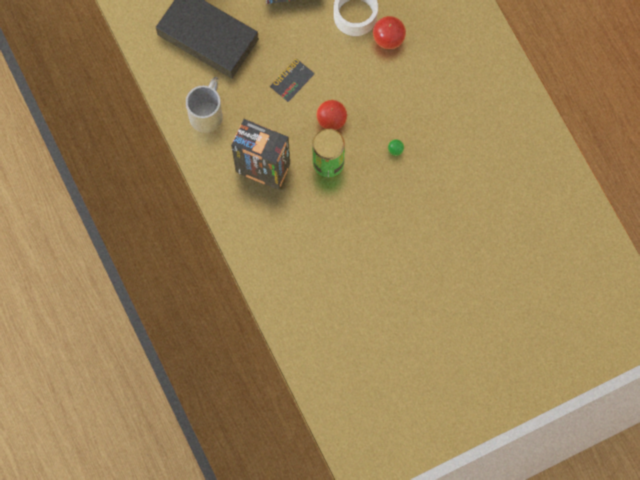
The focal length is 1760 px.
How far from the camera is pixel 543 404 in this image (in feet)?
11.527

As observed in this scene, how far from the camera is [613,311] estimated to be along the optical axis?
3565 mm

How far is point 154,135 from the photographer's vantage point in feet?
14.494

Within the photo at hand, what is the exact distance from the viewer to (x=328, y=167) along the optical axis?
357.9 cm

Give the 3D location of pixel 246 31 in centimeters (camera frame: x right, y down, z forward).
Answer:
(-15.4, -43.6, 368.6)

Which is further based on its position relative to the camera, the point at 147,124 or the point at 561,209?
the point at 147,124

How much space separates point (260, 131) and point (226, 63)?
0.803 feet

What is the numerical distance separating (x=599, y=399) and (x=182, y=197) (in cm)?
142.6

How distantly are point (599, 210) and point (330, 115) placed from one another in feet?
1.925

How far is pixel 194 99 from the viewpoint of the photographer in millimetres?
3651

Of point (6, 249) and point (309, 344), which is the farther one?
point (6, 249)

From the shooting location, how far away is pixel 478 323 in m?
3.560

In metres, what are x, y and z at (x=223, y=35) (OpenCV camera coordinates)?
(-0.202, -0.428, 3.684)

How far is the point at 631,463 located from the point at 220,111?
1.355 meters

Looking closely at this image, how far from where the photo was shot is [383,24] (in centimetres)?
367.2

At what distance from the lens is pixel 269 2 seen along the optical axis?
374.7 cm
